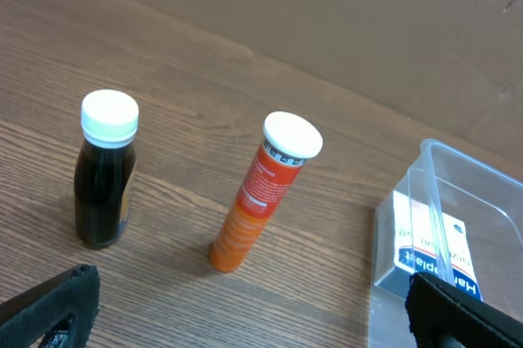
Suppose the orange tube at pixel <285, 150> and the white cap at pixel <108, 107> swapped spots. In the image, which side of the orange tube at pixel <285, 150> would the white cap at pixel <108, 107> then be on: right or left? Right
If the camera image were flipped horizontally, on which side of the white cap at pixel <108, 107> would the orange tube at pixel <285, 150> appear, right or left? Left
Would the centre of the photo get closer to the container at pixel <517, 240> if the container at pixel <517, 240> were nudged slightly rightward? No
